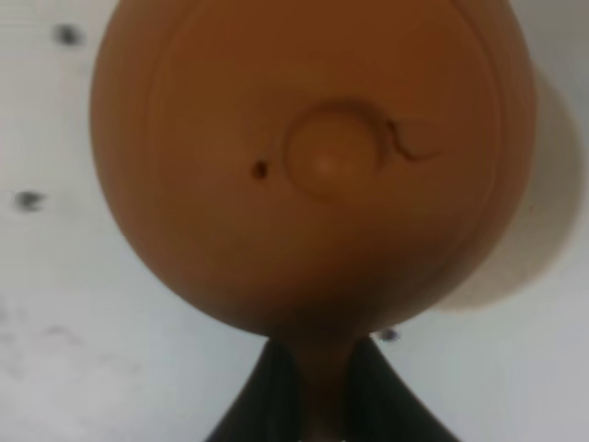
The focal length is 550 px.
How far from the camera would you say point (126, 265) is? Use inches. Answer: about 9.3in
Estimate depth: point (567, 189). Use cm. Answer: about 22.9cm
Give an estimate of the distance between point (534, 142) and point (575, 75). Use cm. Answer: about 3.3cm
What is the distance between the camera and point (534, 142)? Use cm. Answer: about 22.2cm
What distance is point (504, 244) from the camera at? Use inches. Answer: about 9.1in
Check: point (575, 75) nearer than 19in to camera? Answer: yep
